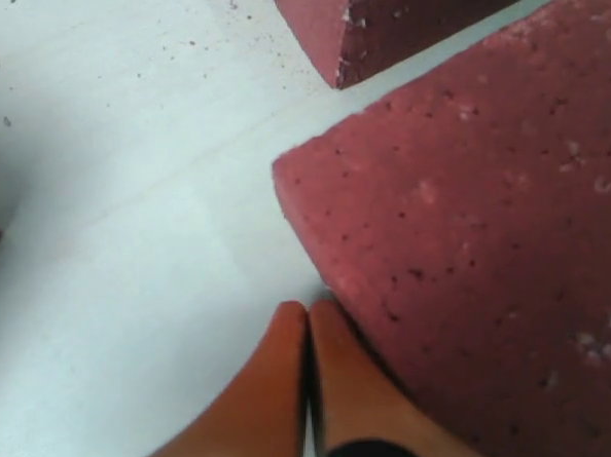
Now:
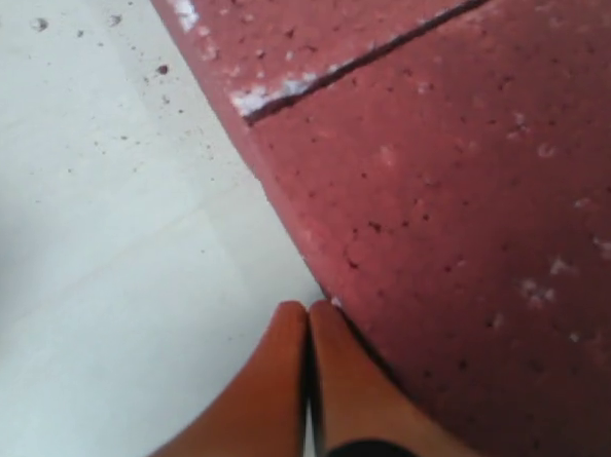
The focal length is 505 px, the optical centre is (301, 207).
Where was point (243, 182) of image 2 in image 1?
[315, 91]
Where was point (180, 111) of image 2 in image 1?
[249, 17]
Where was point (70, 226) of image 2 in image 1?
[141, 131]
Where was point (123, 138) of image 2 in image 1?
[192, 43]
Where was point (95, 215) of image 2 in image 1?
[165, 120]
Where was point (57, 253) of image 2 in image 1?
[129, 157]
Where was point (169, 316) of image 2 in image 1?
[244, 222]
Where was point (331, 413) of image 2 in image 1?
on the gripper
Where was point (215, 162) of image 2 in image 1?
[286, 70]
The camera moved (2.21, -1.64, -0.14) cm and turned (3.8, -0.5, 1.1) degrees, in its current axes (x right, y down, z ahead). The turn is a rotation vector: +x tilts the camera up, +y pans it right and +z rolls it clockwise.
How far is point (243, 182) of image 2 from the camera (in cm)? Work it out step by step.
Match in image 1: (315, 91)
Lens distortion: small
With the camera's turn undone = (315, 91) rotated by (-3.8, 0.5, -1.1) degrees = (317, 125)
Parallax in x = 317 − 243 = 74 px
Pixels from centre = 317 − 301 = 16 px
Depth = (focal length × move right − pixels from centre × move ahead) / parallax = (505 × 2.21 − 16 × (-0.14)) / 74 = (1116.05 − (-2.24)) / 74 = 1118.29 / 74 = 15.1 cm
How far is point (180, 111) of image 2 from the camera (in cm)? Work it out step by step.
Match in image 1: (249, 17)
Lens distortion: small
With the camera's turn undone = (249, 17) rotated by (-3.8, 0.5, -1.1) degrees = (251, 55)
Parallax in x = 251 − 180 = 71 px
Pixels from centre = 251 − 301 = -50 px
Depth = (focal length × move right − pixels from centre × move ahead) / parallax = (505 × 2.21 − (-50) × (-0.14)) / 71 = (1116.05 − 7) / 71 = 1109.05 / 71 = 15.6 cm
